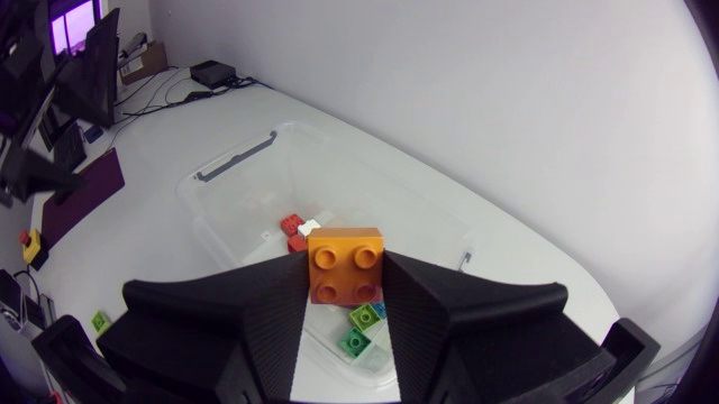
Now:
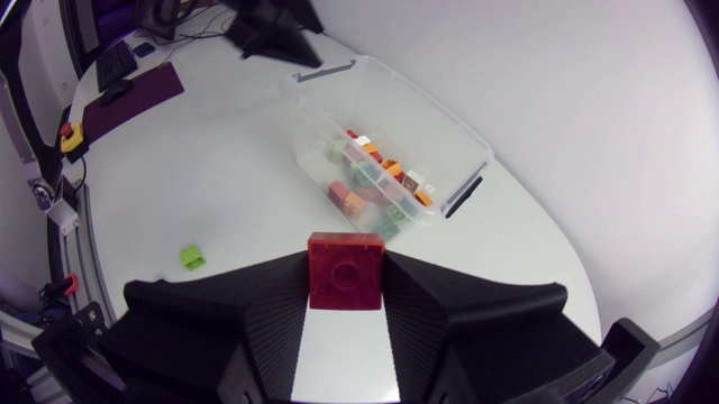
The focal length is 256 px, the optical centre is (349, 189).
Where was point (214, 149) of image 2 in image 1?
[153, 258]
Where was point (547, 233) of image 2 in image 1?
[557, 269]
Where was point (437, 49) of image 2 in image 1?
[391, 82]
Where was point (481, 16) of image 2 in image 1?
[434, 28]
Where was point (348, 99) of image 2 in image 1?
[282, 179]
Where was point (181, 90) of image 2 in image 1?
[123, 183]
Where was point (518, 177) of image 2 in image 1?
[513, 211]
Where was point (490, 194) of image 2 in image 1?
[483, 248]
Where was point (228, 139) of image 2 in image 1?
[166, 244]
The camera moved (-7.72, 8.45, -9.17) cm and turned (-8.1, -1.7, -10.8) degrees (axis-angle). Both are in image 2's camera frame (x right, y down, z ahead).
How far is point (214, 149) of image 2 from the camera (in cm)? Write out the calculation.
In image 1: (153, 258)
Lens distortion: too large to triangulate
Estimated depth ≈ 45.0 cm
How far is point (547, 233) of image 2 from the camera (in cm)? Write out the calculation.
In image 1: (557, 269)
Lens distortion: too large to triangulate
Estimated depth ≈ 49.5 cm
